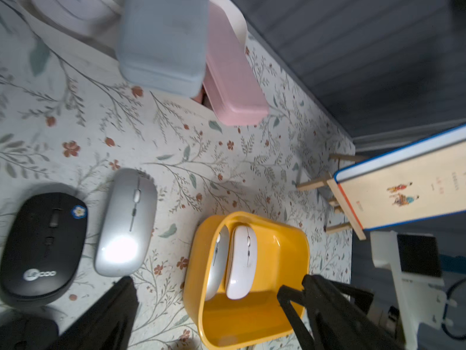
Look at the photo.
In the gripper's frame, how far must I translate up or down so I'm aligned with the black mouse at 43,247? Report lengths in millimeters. Down: 47 mm.
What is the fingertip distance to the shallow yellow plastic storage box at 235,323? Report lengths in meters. About 0.261 m.
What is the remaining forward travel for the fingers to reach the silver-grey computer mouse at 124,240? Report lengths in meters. About 0.106 m.
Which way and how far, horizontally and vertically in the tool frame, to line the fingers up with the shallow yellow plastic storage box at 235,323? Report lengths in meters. Right: 0.026 m, then down: 0.236 m.
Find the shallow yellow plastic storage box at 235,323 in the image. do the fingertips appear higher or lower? Higher.
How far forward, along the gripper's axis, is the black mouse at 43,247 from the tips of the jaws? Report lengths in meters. About 0.067 m.
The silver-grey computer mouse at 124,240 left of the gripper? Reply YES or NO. YES.
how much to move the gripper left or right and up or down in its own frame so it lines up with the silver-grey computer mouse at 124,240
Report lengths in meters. Left: 0.107 m, then down: 0.077 m.
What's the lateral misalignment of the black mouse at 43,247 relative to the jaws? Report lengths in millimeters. Left: 155 mm.
